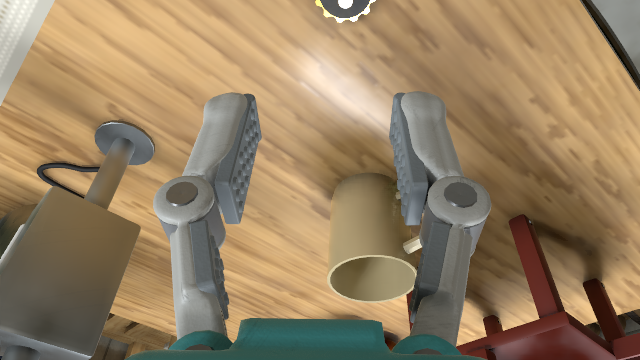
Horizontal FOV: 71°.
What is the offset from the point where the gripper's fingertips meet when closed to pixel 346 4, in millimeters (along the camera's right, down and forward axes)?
(19, -118, 211)

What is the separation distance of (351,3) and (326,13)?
1.09 inches

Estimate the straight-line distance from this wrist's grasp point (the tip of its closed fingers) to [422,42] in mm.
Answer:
287

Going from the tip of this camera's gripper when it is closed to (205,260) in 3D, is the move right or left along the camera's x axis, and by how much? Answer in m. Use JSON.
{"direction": "left", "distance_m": 0.023}

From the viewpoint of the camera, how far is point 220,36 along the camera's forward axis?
375mm

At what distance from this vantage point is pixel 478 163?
473mm

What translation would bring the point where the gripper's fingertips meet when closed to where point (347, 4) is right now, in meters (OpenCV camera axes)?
(0.019, -0.118, 0.211)

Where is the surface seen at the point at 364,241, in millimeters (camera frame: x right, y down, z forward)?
(42, 58, 421)

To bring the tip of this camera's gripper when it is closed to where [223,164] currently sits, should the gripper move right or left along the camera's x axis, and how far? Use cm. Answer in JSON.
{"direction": "left", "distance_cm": 2.3}

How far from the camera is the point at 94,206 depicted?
379mm

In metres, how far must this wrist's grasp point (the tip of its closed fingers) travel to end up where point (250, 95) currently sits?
0.023

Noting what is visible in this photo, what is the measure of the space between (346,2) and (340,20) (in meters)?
0.026

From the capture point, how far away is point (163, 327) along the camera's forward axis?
788 mm

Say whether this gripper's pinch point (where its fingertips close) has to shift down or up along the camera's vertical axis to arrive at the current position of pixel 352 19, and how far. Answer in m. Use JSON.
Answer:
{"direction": "up", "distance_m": 0.115}

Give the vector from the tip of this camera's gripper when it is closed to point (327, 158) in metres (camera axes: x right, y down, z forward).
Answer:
(0.007, -0.011, 0.355)

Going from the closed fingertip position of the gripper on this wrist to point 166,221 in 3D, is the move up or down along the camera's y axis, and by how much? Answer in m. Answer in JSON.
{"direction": "down", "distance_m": 0.020}

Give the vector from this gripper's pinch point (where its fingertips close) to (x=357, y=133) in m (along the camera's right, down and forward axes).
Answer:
(0.036, -0.035, 0.329)

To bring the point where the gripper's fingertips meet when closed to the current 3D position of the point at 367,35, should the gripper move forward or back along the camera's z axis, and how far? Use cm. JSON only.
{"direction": "forward", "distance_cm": 25.1}

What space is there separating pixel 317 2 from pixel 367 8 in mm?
39

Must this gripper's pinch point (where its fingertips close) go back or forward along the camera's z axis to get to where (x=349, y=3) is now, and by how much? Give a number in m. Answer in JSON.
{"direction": "forward", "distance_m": 0.211}
